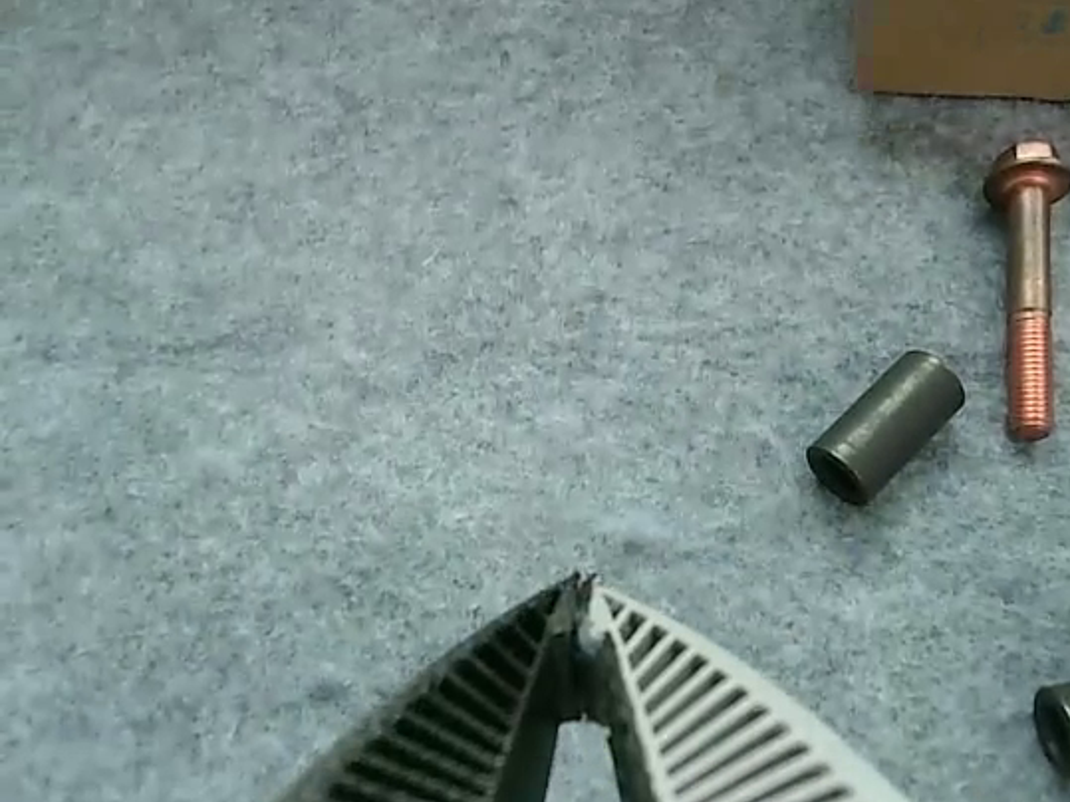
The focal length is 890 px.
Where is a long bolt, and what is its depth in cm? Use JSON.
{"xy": [1027, 290], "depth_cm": 21.4}
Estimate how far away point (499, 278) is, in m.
0.235
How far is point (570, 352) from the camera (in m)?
0.225
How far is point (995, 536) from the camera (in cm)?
20.0
